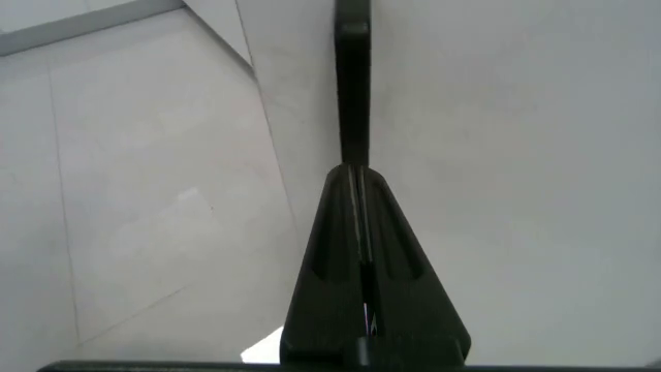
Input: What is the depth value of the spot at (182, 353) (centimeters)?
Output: I'd estimate 67.7cm.
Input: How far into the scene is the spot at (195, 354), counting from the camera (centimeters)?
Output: I'd say 67.1cm.
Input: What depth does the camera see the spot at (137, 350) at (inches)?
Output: Maybe 26.9in.
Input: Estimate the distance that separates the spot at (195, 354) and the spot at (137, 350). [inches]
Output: It's about 4.9in.
